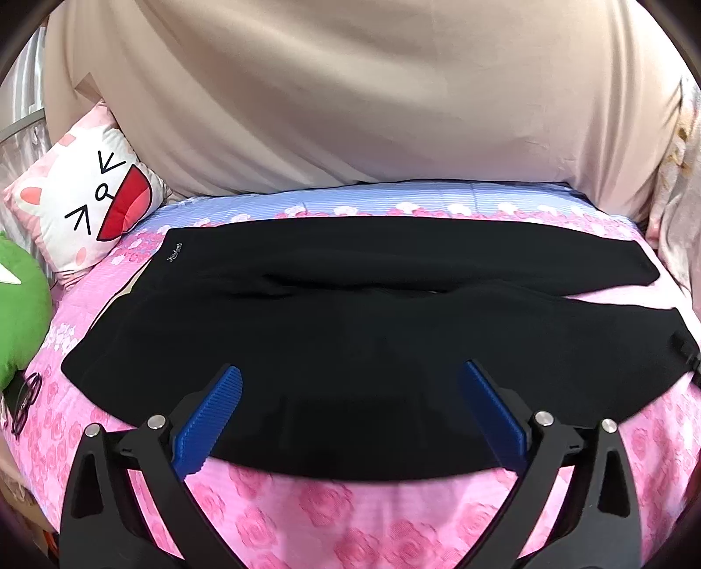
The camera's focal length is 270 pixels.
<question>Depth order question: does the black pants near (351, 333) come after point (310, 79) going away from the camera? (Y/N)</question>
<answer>N</answer>
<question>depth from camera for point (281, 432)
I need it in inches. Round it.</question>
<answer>7 in</answer>
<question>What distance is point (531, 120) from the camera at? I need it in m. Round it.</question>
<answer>0.30 m</answer>
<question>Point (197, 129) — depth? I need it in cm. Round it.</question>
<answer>39 cm</answer>
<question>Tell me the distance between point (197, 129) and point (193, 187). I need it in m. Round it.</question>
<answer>0.16 m</answer>
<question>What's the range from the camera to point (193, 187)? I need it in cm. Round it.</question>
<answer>52 cm</answer>
